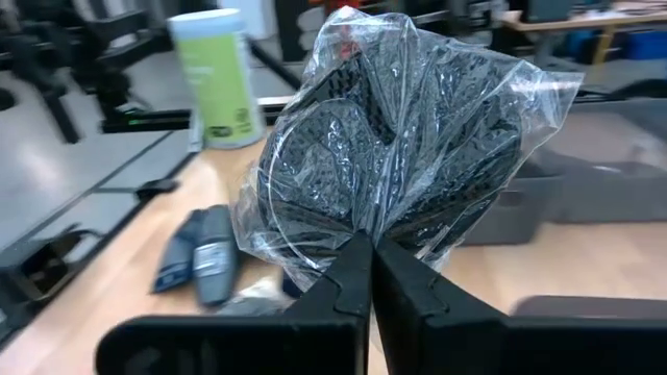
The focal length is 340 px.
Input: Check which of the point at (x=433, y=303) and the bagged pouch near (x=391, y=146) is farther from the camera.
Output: The bagged pouch near (x=391, y=146) is more distant.
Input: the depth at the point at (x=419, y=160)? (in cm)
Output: I'd estimate 11.3 cm.
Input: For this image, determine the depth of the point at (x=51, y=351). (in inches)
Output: 11.0 in or so.
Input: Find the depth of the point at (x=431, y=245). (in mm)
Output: Its depth is about 111 mm.
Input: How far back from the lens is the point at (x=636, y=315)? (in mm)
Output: 171 mm or so.
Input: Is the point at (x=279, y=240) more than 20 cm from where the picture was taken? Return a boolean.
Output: False
